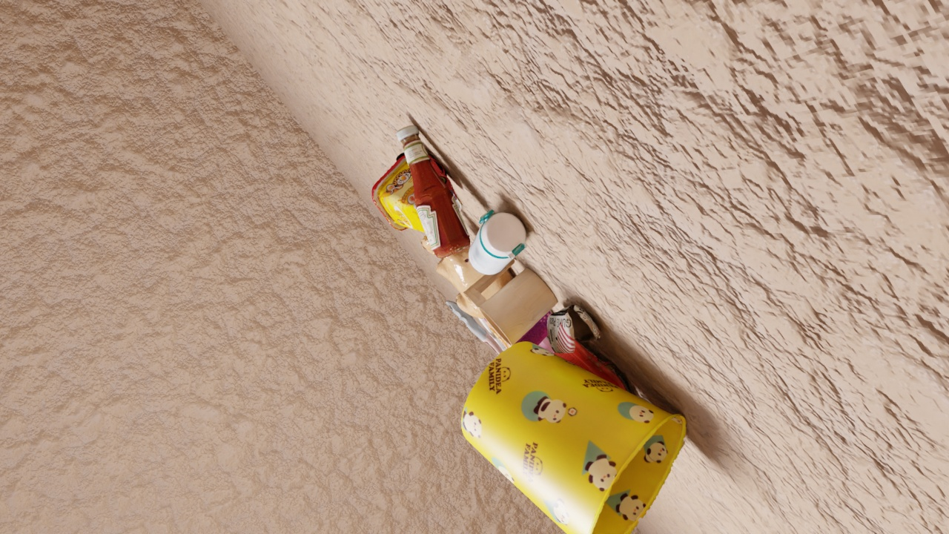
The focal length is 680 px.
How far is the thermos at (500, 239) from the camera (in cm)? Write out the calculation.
Opposite edges: (491, 210), (491, 275)
Actual span parallel to the image plane: about 9.6 cm
Span in the image = 275 - 210 = 65 px
Distance = focal length * actual span / span in the image = 680 * 9.6 / 65 = 100.4 cm
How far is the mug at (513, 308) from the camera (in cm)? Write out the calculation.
Opposite edges: (479, 324), (535, 273)
Actual span parallel to the image plane: about 12.4 cm
Span in the image = sqrt((535 - 479)^2 + (324 - 273)^2) = 76 px
Distance = focal length * actual span / span in the image = 680 * 12.4 / 76 = 110.9 cm
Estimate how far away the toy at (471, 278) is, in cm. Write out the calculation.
Opposite edges: (461, 308), (511, 263)
Actual span parallel to the image plane: about 12.3 cm
Span in the image = sqrt((511 - 461)^2 + (308 - 263)^2) = 67 px
Distance = focal length * actual span / span in the image = 680 * 12.3 / 67 = 124.8 cm
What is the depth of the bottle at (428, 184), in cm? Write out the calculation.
Opposite edges: (402, 128), (453, 254)
Actual span parallel to the image plane: about 20.8 cm
Span in the image = sqrt((453 - 402)^2 + (254 - 128)^2) = 136 px
Distance = focal length * actual span / span in the image = 680 * 20.8 / 136 = 104.0 cm
